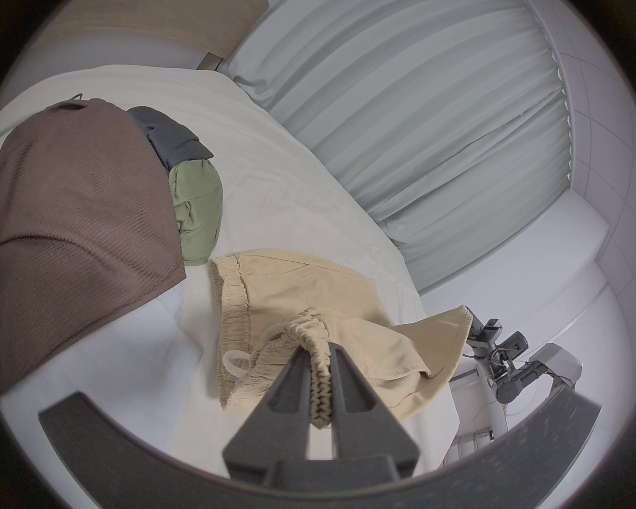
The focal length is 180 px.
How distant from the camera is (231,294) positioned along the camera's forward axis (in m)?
0.166

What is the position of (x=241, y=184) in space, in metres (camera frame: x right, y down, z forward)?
(-0.143, -0.130, 0.298)

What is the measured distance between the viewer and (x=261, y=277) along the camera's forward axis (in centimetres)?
21.4

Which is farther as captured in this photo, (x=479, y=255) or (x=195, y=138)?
(x=479, y=255)

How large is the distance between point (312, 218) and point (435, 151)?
113.7 cm

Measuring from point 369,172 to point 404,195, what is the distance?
12.51 inches

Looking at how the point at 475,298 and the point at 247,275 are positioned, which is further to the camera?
the point at 475,298

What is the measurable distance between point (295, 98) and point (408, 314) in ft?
4.126

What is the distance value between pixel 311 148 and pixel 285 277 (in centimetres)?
102.8

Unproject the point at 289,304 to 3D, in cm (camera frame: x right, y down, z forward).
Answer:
(-3.4, 5.9, 20.1)

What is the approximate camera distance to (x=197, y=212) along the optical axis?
0.545 ft

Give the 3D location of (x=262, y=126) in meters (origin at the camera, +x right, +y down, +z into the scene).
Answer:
(-0.216, -0.501, 0.578)

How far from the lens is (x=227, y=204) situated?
24.9 cm

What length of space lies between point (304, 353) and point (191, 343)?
0.117m

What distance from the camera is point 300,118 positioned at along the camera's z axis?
86.7 cm

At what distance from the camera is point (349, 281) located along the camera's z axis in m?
0.407

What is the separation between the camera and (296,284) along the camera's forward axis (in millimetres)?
251

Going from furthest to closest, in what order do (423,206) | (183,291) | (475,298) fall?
(475,298) > (423,206) > (183,291)

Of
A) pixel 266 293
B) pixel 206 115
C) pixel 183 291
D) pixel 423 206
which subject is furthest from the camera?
pixel 423 206

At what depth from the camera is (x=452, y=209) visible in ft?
4.015

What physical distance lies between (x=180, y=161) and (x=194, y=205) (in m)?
0.062

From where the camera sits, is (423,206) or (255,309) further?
(423,206)

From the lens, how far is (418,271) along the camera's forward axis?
1.768m
